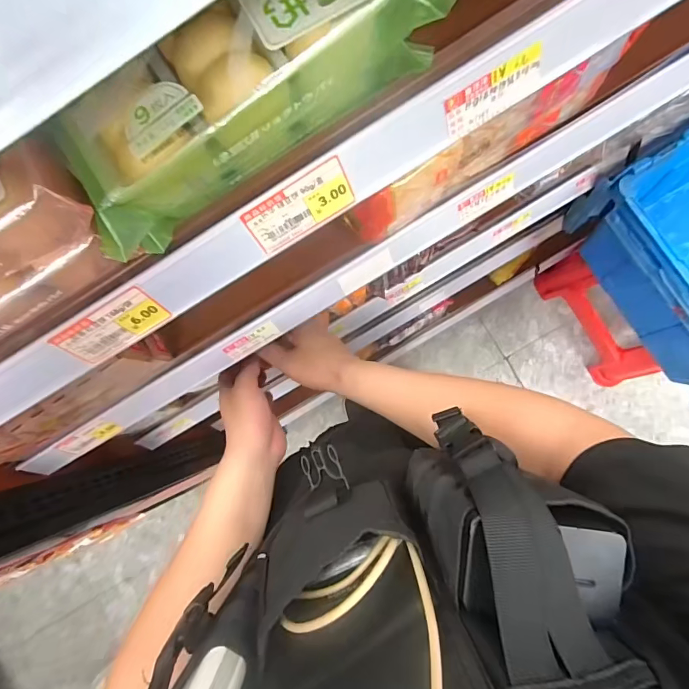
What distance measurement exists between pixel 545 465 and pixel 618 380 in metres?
1.187

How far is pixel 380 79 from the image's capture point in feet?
0.783

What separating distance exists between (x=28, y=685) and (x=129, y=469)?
1.594 m

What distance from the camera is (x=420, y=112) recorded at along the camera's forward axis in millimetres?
267

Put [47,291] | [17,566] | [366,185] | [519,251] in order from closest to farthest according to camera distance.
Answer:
[47,291] → [366,185] → [17,566] → [519,251]

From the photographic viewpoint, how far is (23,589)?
1560 mm

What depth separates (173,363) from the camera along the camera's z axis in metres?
0.465

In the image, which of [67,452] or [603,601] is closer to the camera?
[603,601]

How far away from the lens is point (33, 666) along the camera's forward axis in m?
1.566

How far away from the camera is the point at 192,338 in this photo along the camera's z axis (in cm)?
48.9

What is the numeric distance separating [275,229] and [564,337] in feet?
4.295

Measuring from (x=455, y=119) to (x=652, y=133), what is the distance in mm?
542

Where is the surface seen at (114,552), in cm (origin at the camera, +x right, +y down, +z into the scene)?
(-82.8, 74.7, 152.3)

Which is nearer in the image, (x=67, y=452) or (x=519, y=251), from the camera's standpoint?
(x=67, y=452)

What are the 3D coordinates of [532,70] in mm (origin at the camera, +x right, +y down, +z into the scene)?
(114, -166, 273)

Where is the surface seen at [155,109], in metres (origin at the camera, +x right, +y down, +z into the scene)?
(-0.080, -0.098, 0.185)

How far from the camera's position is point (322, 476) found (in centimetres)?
33.4

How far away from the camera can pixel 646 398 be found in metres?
1.307

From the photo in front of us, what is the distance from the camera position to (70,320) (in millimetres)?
272

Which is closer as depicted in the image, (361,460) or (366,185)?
(366,185)

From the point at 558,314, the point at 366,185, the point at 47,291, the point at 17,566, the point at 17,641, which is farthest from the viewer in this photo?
the point at 17,641

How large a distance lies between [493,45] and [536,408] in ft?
0.810

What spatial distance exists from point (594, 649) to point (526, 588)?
0.033m
